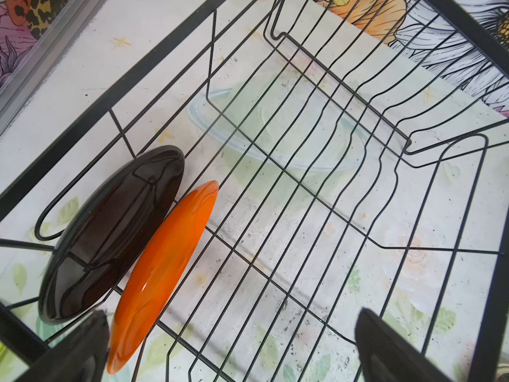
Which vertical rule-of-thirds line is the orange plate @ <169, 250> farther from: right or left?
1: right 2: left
1: right
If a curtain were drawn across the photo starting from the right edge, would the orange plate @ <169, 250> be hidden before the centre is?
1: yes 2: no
2: no
